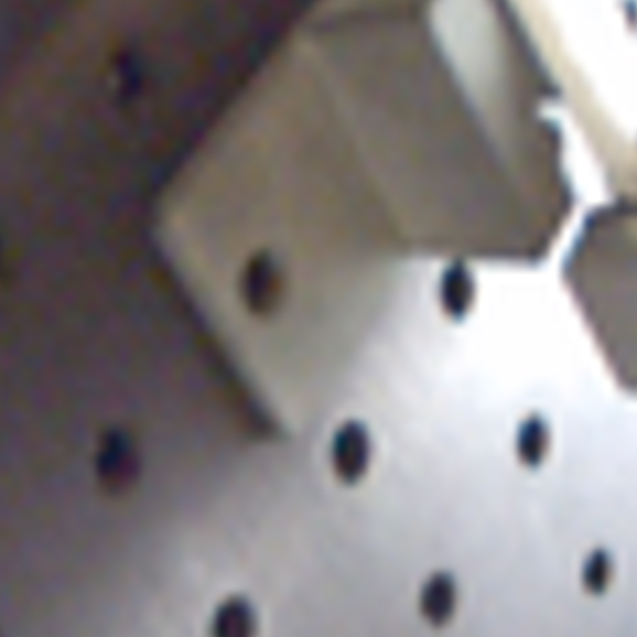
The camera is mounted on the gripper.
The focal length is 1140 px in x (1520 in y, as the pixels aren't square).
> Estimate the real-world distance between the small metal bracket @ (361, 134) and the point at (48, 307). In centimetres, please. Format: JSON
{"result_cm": 4.4}
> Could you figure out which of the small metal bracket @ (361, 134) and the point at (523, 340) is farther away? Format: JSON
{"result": "point at (523, 340)"}
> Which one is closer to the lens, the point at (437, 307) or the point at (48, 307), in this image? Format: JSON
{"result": "point at (48, 307)"}
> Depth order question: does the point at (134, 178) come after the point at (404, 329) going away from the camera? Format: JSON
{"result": false}
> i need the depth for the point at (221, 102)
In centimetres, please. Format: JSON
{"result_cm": 14.2}
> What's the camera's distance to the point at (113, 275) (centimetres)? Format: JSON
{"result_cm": 13.6}
